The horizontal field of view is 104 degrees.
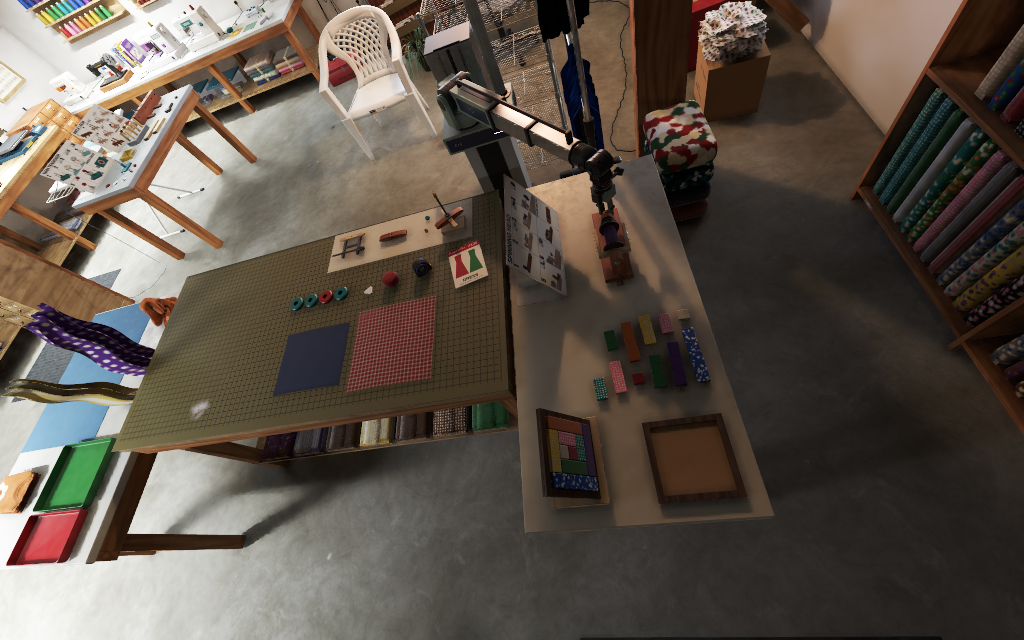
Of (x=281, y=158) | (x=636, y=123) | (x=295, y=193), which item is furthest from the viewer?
(x=281, y=158)

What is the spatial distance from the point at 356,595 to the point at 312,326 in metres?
1.38

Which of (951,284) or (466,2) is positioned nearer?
(466,2)

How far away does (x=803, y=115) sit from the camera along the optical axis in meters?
2.56

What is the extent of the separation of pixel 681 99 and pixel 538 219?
143.3 centimetres

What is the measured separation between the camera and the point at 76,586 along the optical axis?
100.08 inches

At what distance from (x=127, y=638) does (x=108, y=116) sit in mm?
4133

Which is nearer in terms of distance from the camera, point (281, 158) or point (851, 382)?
point (851, 382)

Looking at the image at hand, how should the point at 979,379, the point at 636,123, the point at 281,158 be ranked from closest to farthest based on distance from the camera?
the point at 979,379
the point at 636,123
the point at 281,158

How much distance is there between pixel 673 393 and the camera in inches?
47.18

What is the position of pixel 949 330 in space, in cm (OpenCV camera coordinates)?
(195.1, 4.7, 177.9)

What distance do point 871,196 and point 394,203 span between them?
3176 mm

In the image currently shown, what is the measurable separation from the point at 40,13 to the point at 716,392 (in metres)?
8.00

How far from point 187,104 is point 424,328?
4082mm

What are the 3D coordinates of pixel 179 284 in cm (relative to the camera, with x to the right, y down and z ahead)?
(-317.0, -33.8, 380.3)

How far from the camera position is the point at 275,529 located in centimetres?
231.2

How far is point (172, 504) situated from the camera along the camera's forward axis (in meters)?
2.62

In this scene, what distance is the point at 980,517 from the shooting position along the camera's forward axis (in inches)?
58.20

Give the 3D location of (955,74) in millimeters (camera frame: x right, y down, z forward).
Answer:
(1699, -940, 1528)

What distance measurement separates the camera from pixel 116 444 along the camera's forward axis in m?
1.79

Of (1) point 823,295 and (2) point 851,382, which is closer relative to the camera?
(2) point 851,382

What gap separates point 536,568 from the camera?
1.83 metres

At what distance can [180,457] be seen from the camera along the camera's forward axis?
278.6 centimetres
